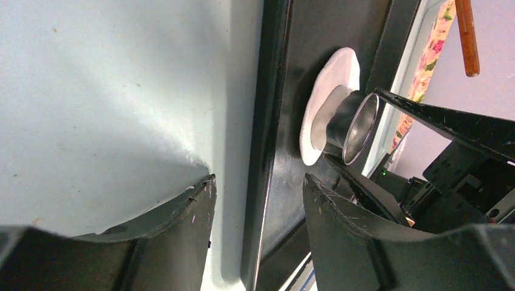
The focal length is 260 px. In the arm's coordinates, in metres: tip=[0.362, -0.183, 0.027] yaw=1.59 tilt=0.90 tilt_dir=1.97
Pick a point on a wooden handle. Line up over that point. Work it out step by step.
Wooden handle: at (470, 71)
Going straight down, the gripper lands at: (231, 165)
Error right in the picture: about 0.386 m
Error up in the picture: about -0.014 m, after correcting for the viewing angle (in raw pixels, the point is above the landing spot)
Picture right, in the arm's axes = (cos(yaw), sin(yaw)) = (cos(1.59), sin(1.59)) = (-0.019, 1.000)
Picture up, in the arm's axes = (-sin(yaw), cos(yaw)) = (-1.000, -0.019)
Move = error right * picture right + error up * picture up = 0.386 * (-0.019, 1.000) + (-0.014) * (-1.000, -0.019) = (0.007, 0.386) m
Goal = tip + move = (0.362, -0.183) + (0.007, 0.386) = (0.369, 0.203) m
Distance to move = sqrt(0.007^2 + 0.386^2) = 0.386 m
Already lined up (within 0.02 m)? 0.386 >= 0.02, so no
